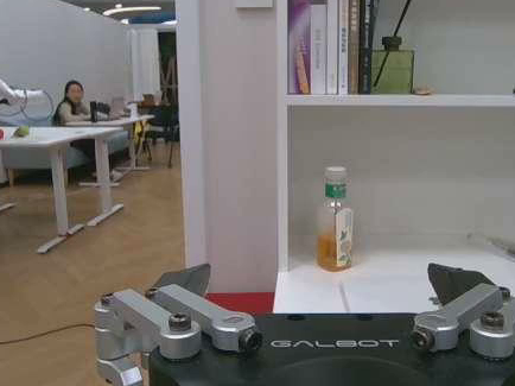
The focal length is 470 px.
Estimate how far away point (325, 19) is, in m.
0.887
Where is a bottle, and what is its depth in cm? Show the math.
Pixel: (335, 217)
Opposite edges: (334, 271), (337, 166)
Size in the image = √((337 - 334)² + (271 - 166)²) = 105 px
Real size ≈ 20.6 cm
Distance = focal length · real size / size in the image = 470 · 20.6 / 105 = 92.2 cm
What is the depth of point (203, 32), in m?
1.079
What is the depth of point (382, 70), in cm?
95.9
